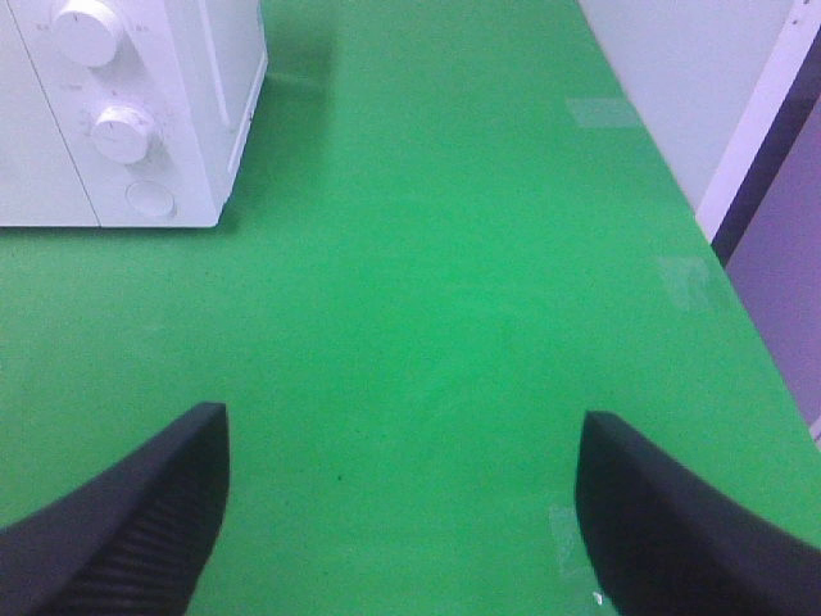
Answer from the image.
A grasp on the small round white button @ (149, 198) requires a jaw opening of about 3.4 cm.
